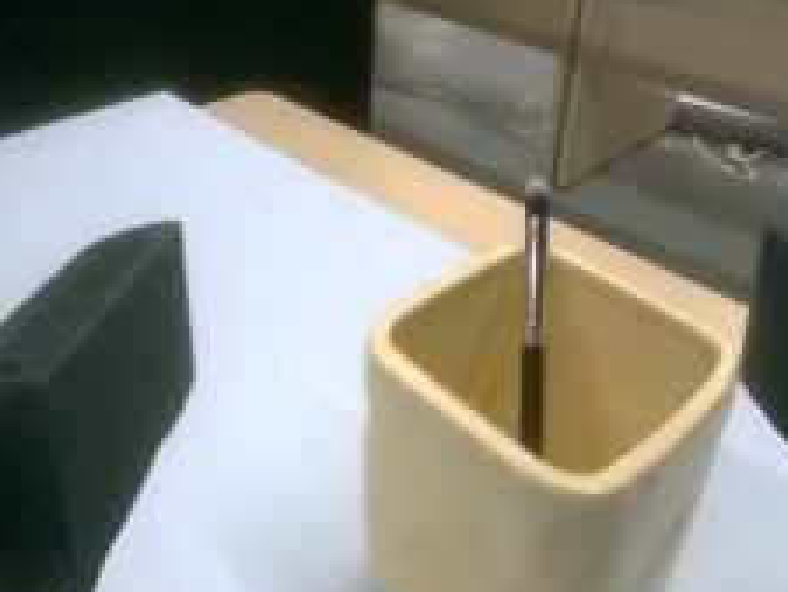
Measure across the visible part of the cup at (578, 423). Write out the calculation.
True size: about 9.4 cm
Opposite edges: (365, 423), (723, 423)
Size in pixels = 723 - 365 = 358 px
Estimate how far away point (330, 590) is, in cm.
26.3
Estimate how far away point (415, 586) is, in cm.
23.5
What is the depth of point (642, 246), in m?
1.73
